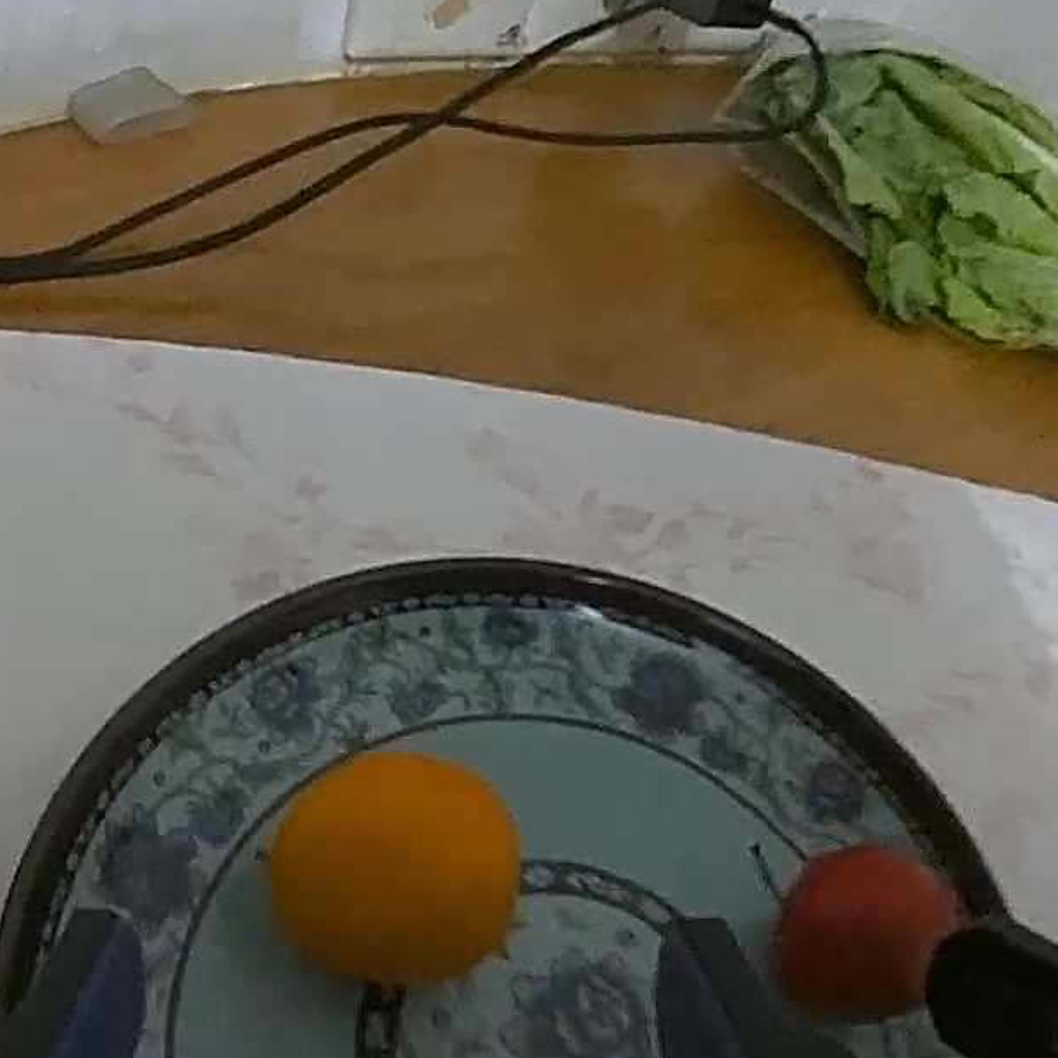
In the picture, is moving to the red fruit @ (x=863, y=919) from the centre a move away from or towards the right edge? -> Towards
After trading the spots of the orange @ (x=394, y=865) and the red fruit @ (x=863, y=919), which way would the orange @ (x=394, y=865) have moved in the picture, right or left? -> Right
